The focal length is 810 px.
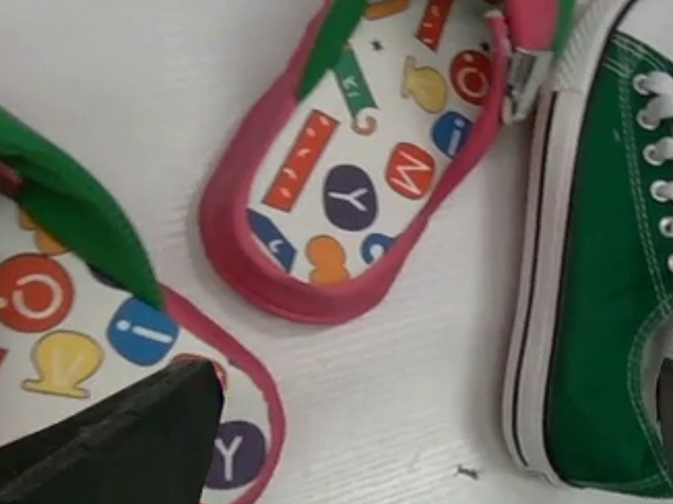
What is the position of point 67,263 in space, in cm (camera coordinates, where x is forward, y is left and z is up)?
(28.9, 8.9, -0.4)

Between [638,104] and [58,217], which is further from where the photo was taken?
[638,104]

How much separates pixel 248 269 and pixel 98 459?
0.675 ft

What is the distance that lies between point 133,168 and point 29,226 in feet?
0.191

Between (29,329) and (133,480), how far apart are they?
0.593 ft

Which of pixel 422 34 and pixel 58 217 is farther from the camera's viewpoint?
pixel 422 34

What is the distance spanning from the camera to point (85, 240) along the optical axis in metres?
0.281

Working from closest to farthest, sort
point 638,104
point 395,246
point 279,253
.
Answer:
point 279,253 < point 395,246 < point 638,104

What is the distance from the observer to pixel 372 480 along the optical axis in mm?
352

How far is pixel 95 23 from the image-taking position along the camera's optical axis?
339 millimetres

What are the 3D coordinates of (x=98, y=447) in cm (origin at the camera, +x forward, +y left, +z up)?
(10.9, 3.0, -2.5)

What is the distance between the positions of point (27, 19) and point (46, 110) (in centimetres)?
3.5

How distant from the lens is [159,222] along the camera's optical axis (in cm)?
33.7

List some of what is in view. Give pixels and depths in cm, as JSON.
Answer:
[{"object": "green sneaker", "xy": [618, 296], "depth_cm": 34.4}]

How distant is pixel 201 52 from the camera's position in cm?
35.2

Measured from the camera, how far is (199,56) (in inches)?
13.84

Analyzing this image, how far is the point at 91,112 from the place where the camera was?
334 millimetres

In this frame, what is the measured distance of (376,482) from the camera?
0.352 m
